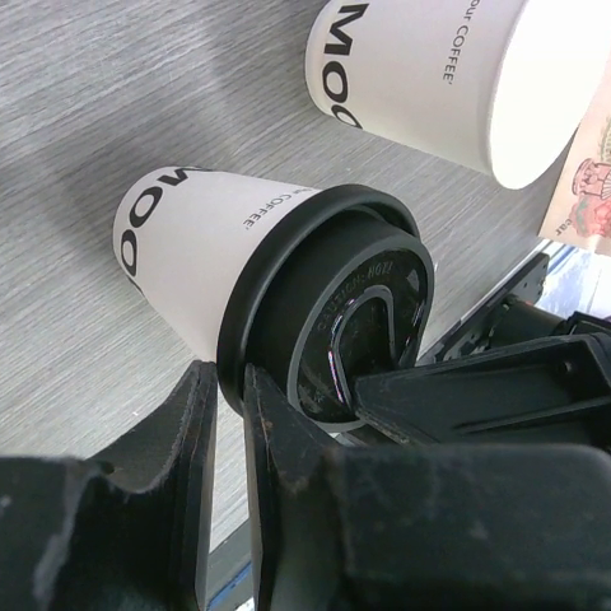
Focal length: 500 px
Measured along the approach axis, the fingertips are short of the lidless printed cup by 0.11 metres.
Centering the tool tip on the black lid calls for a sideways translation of 0.03 metres right.
